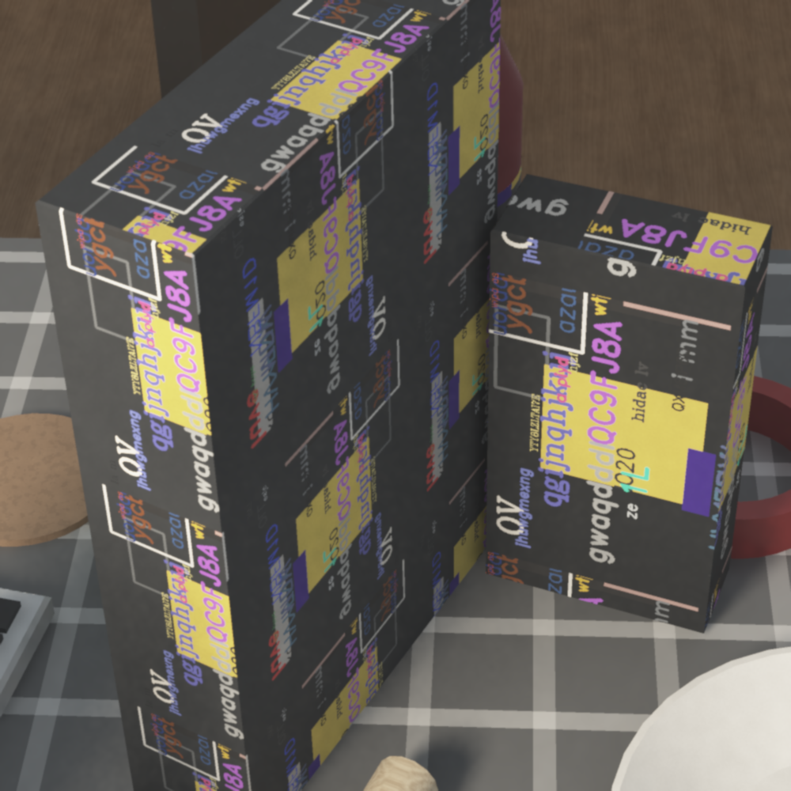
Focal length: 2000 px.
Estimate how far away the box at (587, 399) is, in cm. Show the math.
True size: about 10.4 cm
Edges: (488, 387), (748, 420)
Size in pixels = sqrt((748 - 488)^2 + (420 - 387)^2) = 262 px
Depth = focal length * true size / size in pixels = 2000 * 10.4 / 262 = 79.4 cm
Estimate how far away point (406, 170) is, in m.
0.686
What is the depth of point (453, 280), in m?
0.752
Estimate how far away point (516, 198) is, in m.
0.765
